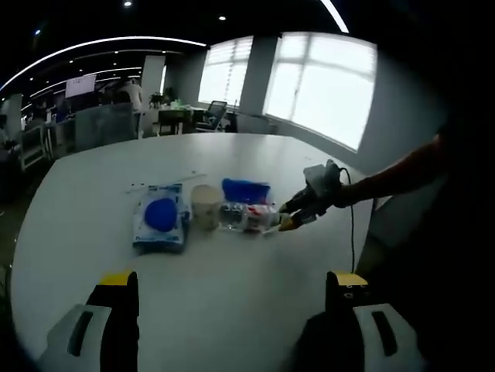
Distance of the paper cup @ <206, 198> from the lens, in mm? 347 mm
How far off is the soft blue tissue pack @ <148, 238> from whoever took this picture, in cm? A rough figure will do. 29 cm
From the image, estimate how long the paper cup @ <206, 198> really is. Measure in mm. 101 mm
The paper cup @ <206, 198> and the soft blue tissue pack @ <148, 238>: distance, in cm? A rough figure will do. 15 cm
